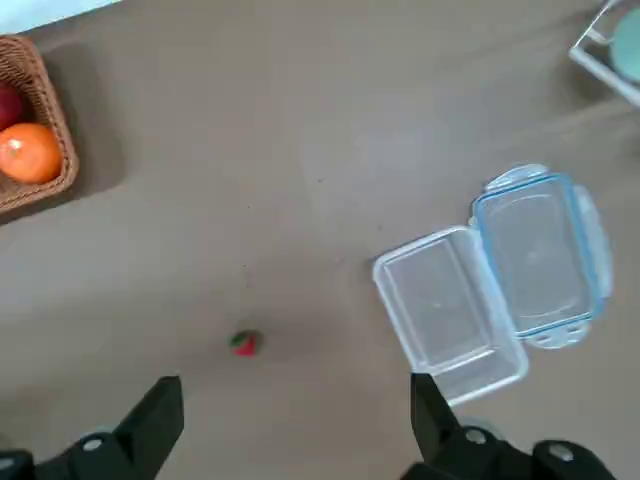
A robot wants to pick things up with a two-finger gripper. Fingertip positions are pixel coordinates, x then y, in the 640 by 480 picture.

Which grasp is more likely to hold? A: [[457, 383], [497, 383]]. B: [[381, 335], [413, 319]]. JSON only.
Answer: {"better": "B", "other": "slips"}

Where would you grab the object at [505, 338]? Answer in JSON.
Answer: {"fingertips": [[392, 342], [412, 333]]}

